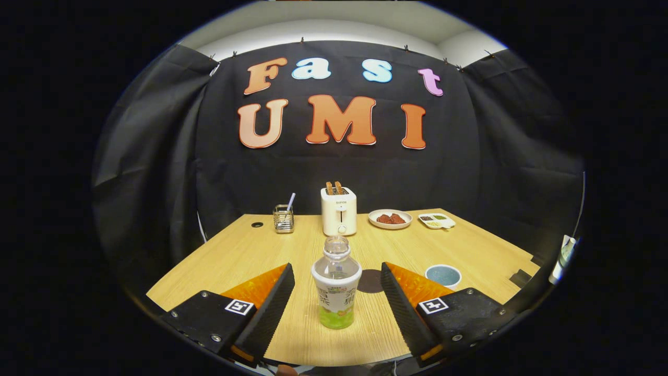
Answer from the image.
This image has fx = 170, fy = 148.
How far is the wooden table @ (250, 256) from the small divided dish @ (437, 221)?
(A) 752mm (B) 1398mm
(A) 752mm
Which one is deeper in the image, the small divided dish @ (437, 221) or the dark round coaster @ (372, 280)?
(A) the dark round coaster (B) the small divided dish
(B) the small divided dish
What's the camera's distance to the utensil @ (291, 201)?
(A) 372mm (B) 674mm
(B) 674mm
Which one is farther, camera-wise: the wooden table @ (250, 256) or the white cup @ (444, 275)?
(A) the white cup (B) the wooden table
(B) the wooden table
